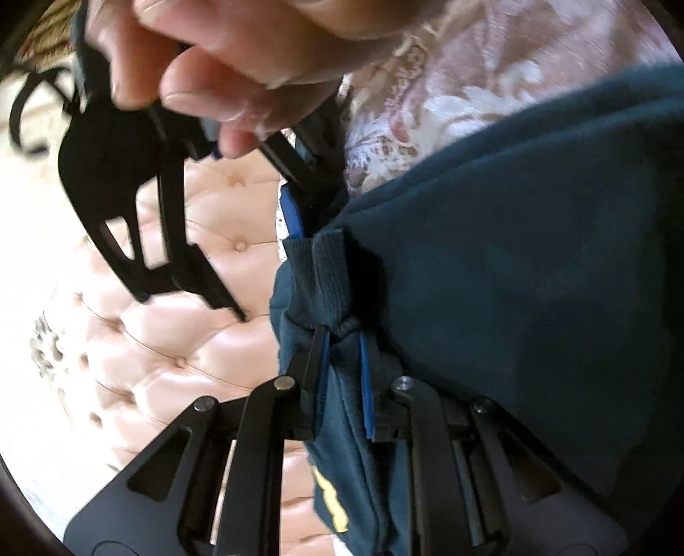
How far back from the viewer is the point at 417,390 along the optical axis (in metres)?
0.07

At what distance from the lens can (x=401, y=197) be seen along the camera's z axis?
0.10 metres

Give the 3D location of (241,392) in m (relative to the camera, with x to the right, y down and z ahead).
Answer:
(-0.170, 0.202, 0.381)

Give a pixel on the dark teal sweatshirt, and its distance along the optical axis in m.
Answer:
(513, 257), 0.068 m

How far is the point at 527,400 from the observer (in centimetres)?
6.0

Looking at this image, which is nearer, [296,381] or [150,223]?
[296,381]

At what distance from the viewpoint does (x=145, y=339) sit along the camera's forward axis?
340 mm

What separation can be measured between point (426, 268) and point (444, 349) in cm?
3.1

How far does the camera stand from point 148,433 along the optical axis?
300 millimetres

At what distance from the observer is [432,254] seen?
0.09m

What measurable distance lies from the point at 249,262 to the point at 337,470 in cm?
38.3

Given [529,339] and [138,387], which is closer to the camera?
[529,339]

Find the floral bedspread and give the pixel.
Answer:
(449, 107)

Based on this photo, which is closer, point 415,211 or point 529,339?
point 529,339

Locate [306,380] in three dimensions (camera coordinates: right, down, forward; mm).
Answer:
(-12, 36, 80)

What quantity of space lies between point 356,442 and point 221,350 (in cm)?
35.4

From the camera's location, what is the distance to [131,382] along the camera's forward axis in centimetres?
31.2

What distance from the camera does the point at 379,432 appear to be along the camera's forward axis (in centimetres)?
6.2
